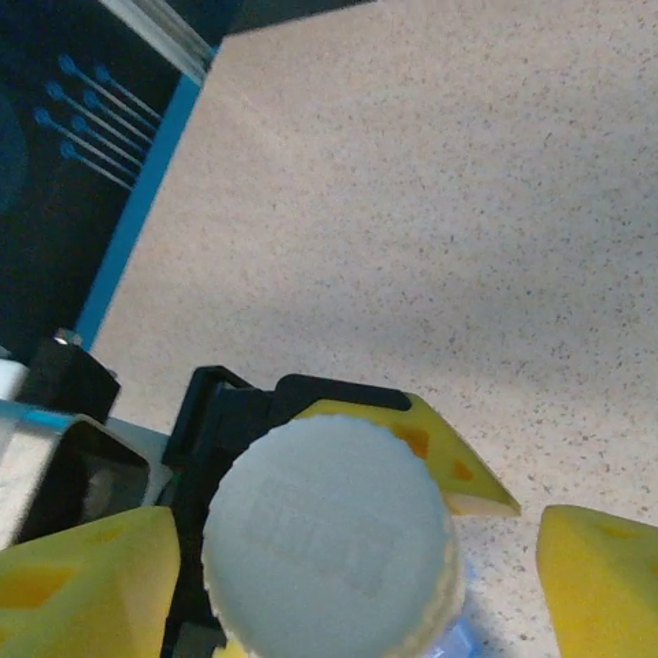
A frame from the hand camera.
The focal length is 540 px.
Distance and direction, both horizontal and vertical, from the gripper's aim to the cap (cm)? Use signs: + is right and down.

-0.5, -0.7

